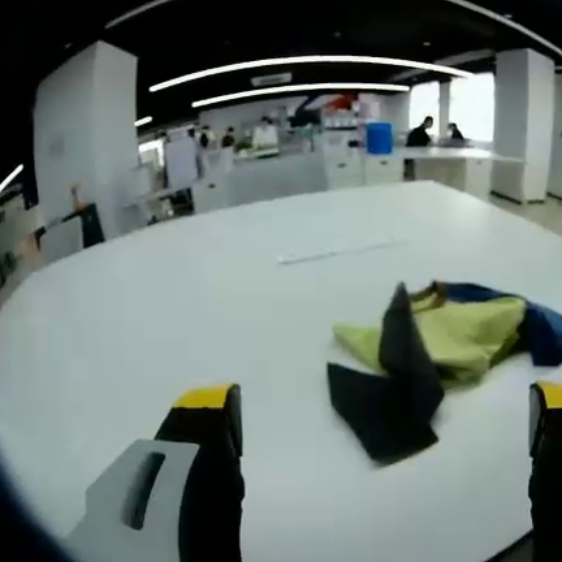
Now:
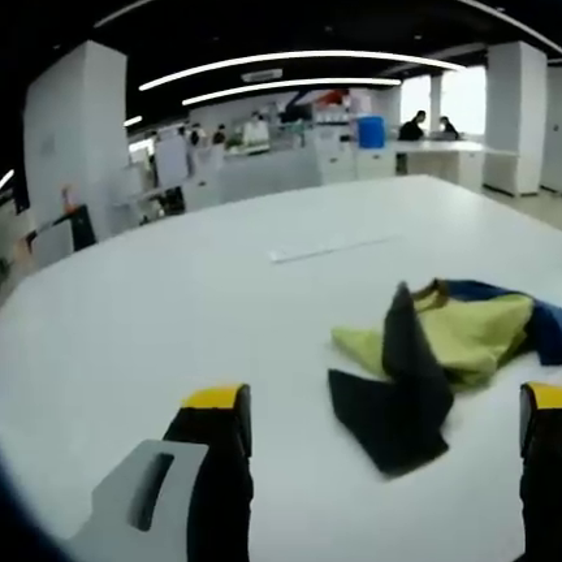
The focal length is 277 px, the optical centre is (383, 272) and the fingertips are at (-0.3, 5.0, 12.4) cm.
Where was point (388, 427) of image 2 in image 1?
[382, 419]
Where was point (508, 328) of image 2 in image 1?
[500, 329]
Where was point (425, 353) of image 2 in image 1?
[419, 351]
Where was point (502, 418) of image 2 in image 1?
[494, 414]
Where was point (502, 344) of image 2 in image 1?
[495, 344]
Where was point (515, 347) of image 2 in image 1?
[508, 348]
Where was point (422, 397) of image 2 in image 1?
[415, 392]
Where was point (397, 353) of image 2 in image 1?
[393, 350]
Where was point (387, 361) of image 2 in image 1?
[383, 356]
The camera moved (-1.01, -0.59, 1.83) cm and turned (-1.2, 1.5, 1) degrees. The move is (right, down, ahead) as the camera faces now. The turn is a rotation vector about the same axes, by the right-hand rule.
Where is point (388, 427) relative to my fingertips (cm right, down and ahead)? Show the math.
Same point in image 1: (382, 419)
Lens distortion: too large to triangulate
Depth by eye ≈ 23.6 cm
Right of the camera ≈ 0.5 cm
Down from the camera ≈ 14.8 cm
Offset = (right, down, depth) - fingertips = (0.5, 14.8, 23.6) - (-0.3, 5.0, 12.4) = (0.8, 9.8, 11.2) cm
If I closed now, would that point be between the fingertips? no
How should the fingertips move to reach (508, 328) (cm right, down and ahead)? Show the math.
Same point in image 1: (500, 329)
Lens distortion: noticeable, but triangulation still works here
Without the rotation = (500, 329) rotated by (1.2, -1.5, -1) degrees = (492, 320)
Disparity in x = 492 - 508 = -16 px
Pixels from centre = 492 - 383 = 109 px
Depth = (focal length × move right - pixels from centre × move ahead) / disparity = (277 × (-1.01) - 109 × 1.83) / (-16) = (-279.77 - 199.47) / (-16) = -479.24 / (-16) = 30.0 cm
Right of the camera ≈ 14.7 cm
Down from the camera ≈ 6.6 cm
Offset = (right, down, depth) - fingertips = (14.7, 6.6, 30.0) - (-0.3, 5.0, 12.4) = (15.0, 1.6, 17.6) cm
If I closed now, would that point be between the fingertips? no
